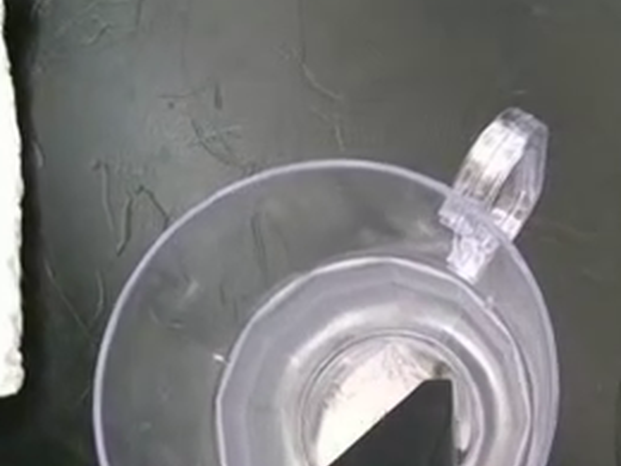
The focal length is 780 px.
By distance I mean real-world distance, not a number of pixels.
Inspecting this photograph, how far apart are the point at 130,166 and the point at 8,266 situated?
0.134 feet

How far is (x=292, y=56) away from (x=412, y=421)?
0.534ft

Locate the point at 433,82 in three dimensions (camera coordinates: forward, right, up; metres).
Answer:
(0.218, 0.035, 0.042)

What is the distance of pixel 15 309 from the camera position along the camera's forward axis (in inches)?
8.57

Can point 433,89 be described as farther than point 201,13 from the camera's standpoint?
No

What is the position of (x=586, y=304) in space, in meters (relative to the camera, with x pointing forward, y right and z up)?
(0.182, 0.068, -0.017)

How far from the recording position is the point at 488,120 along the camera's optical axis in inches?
8.19

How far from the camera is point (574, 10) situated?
0.214m

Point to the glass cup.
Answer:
[333,390]

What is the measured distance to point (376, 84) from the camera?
222 millimetres

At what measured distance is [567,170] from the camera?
0.196 meters

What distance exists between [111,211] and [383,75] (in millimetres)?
83

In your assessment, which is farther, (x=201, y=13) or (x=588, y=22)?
(x=201, y=13)

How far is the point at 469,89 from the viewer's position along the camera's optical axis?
214 mm

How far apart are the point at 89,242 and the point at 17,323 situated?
0.089 feet

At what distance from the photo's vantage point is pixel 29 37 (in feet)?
0.842

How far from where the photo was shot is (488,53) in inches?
8.52
